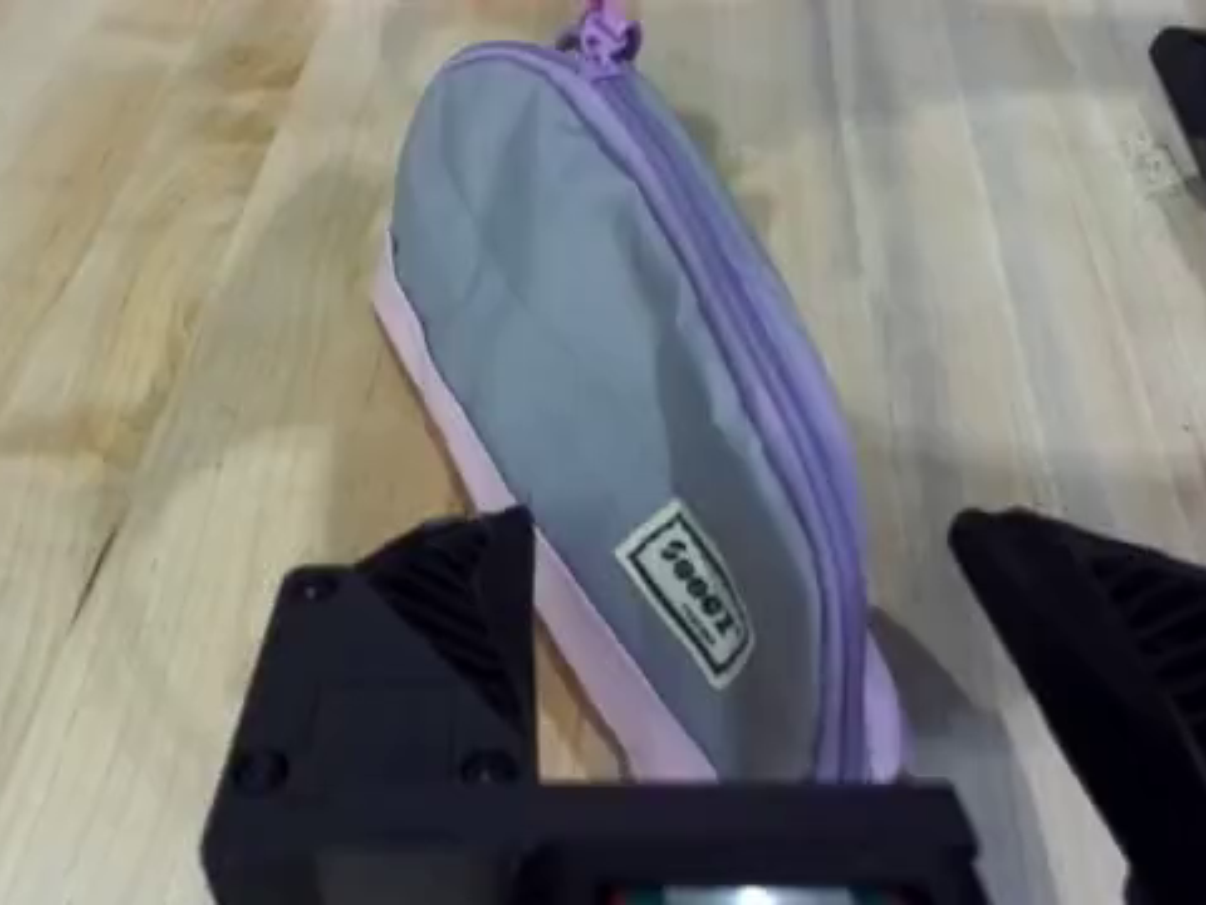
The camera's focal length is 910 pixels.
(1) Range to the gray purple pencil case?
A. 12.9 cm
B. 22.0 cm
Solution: B.
